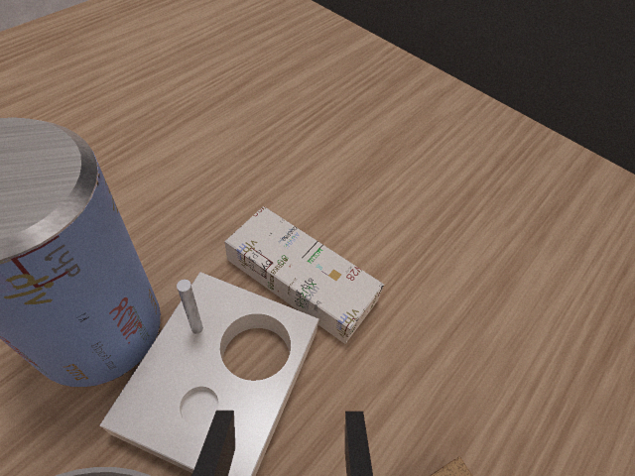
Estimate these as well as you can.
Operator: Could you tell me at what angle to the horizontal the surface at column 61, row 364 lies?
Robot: 90 degrees
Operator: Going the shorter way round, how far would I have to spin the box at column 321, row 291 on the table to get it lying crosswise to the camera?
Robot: 36 degrees
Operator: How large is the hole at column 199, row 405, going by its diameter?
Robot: 2 cm
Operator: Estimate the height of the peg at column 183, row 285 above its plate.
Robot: 5 cm
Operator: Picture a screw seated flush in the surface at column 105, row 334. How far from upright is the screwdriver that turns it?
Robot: 90 degrees
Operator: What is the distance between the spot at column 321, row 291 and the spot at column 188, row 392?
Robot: 9 cm
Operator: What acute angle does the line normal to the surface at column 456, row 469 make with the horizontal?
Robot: 90 degrees
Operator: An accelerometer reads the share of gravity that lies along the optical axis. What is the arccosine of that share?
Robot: 36 degrees
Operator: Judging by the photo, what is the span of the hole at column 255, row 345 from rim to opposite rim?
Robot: 4 cm
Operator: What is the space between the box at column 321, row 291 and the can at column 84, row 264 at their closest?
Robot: 5 cm
